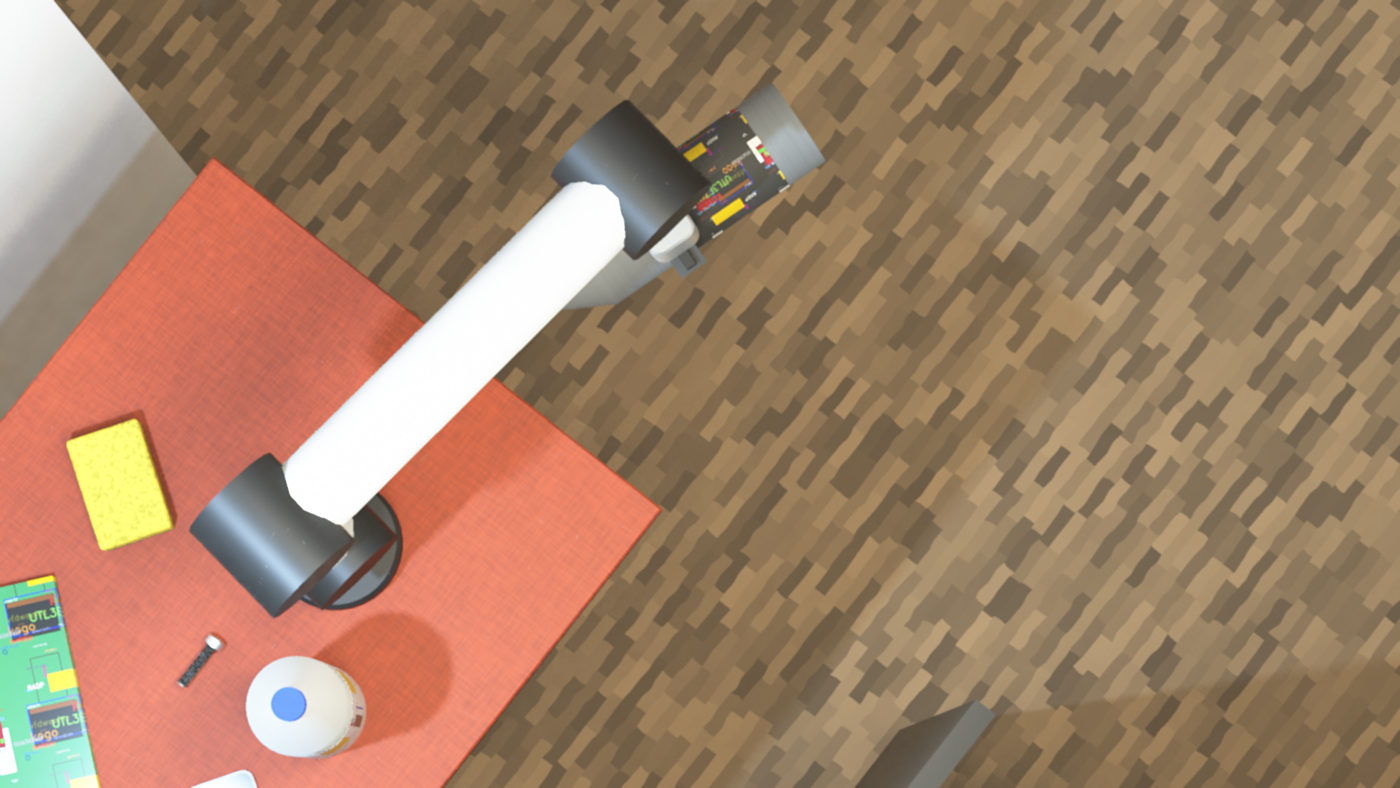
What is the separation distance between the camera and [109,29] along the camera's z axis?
5154 millimetres

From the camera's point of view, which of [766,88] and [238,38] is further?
[238,38]

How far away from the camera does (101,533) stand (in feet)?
13.655

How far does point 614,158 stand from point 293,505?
0.406 m

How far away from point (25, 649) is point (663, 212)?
0.798m

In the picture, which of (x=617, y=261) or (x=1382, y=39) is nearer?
(x=617, y=261)

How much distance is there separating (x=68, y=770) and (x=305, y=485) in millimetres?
566

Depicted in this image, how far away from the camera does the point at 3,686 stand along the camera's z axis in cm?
416.2

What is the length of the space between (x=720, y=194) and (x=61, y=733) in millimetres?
793

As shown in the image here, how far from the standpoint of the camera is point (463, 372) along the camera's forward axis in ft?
12.380

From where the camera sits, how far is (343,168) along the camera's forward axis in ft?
16.859

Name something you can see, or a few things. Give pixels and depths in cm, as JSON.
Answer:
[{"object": "bolt", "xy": [201, 660], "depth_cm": 416.9}, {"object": "bottle", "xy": [305, 708], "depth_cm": 387.7}]

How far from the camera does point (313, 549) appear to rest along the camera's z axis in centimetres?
371.1

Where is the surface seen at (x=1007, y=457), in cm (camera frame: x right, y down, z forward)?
(35.1, 7.2, 510.7)

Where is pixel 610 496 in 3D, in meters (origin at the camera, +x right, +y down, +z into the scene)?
(-0.084, 0.096, 4.196)

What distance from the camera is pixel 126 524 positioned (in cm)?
416.3

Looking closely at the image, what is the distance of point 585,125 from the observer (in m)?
5.143

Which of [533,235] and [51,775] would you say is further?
[51,775]
